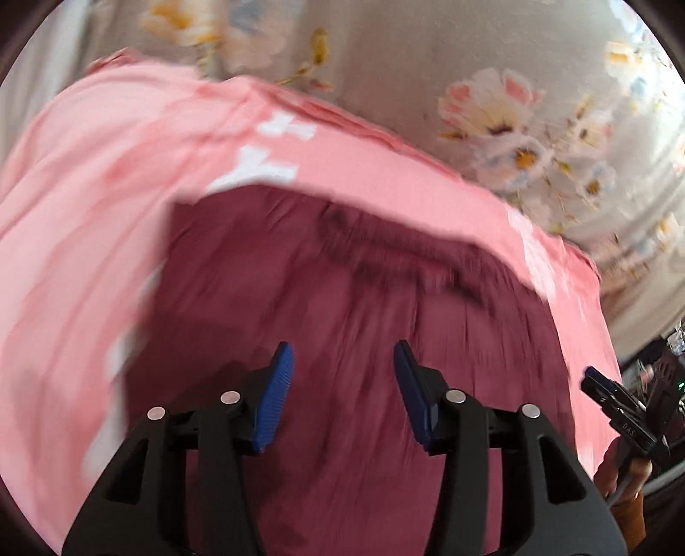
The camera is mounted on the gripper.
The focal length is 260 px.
1. What's the range from the camera to point (x=301, y=374)? In cm, please.
It's 17.4 cm away.
2. What's the range from the camera to point (x=446, y=260)? In cm, please.
It's 31.1 cm away.
3. What's the range from the camera to point (x=268, y=191)? In cm, please.
It's 26.3 cm away.
4. What's the range from the camera to point (x=259, y=189)? In cm, please.
It's 26.1 cm away.
5. What's the range from the camera to point (x=186, y=326)? In cm, please.
It's 15.6 cm away.
6. What's the range from the camera to point (x=281, y=286)? In cm, please.
It's 20.7 cm away.
